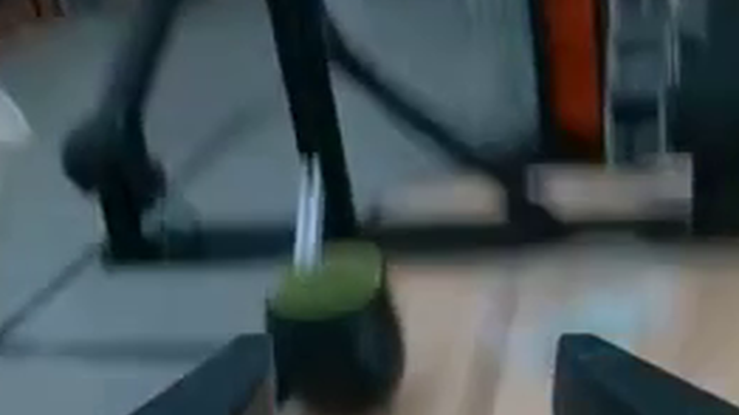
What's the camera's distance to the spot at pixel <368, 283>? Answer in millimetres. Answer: 657mm, roughly.
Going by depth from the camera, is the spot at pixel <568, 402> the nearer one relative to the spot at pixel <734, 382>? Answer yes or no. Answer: yes
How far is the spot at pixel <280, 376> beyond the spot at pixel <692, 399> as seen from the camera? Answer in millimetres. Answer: 579mm.
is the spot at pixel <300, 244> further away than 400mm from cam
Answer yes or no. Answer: yes
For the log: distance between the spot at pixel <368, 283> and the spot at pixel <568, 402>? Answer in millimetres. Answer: I'd say 555mm.
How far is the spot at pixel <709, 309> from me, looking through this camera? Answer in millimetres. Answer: The camera is 729mm from the spot at pixel <709, 309>.
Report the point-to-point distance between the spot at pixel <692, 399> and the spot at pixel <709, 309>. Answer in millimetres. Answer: About 685mm, straight-line.
